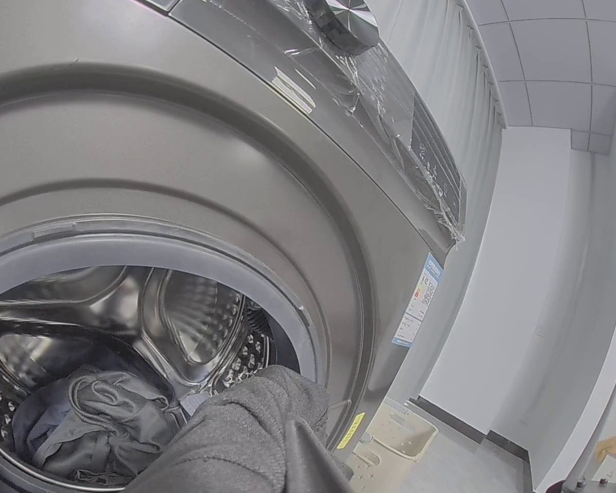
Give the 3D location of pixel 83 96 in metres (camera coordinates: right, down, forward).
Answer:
(-0.099, -0.073, 0.088)

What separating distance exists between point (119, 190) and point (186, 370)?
0.447 meters

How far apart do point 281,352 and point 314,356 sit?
0.094ft

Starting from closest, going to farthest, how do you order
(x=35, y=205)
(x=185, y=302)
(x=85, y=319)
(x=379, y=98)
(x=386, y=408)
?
(x=35, y=205)
(x=379, y=98)
(x=85, y=319)
(x=185, y=302)
(x=386, y=408)

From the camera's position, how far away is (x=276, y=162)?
0.162m

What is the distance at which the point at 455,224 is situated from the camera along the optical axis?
32.9 centimetres

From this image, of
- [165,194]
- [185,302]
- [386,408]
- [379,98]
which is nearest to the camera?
[165,194]

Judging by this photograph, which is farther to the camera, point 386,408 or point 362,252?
point 386,408

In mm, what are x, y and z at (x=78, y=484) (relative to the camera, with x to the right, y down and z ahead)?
(-234, 249, 146)

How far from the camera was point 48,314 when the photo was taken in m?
0.275

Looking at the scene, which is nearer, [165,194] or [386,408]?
[165,194]

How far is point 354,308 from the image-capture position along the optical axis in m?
0.240

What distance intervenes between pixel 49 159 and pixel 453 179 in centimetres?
38.4

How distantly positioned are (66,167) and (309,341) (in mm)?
198

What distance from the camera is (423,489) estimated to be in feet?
2.851

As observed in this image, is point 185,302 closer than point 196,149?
No

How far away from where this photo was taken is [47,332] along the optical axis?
278 mm

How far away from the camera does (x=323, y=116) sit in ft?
0.549

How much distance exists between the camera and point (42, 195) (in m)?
0.084

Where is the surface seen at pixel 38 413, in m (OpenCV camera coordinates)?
(-0.385, 0.238, 0.218)

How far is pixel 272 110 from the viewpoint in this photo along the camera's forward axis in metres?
0.145

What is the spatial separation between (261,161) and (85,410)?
13.58 inches

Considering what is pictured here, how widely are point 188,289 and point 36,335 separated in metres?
0.268
